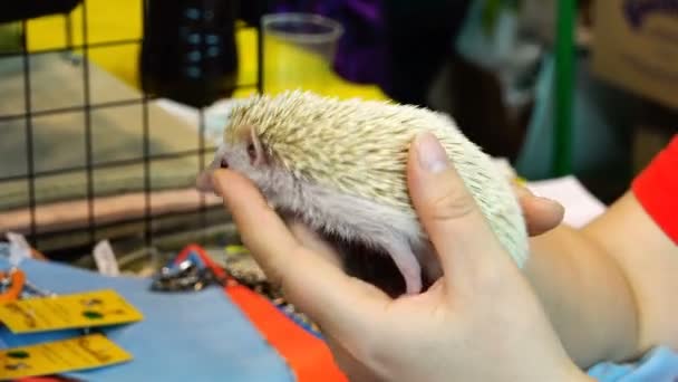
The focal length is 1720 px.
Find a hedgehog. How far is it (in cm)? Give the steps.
Pixel: (360, 174)
Endpoints: (224, 130), (525, 230)
Size in pixels = sqrt((525 - 224)^2 + (230 - 130)^2) = 317 px
Physical size ≈ 15.0 cm
Depth = focal length * physical size / size in pixels = 1720 * 15.0 / 317 = 81.4 cm
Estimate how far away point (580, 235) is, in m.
1.065
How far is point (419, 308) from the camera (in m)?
0.802
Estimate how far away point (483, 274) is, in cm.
79.4
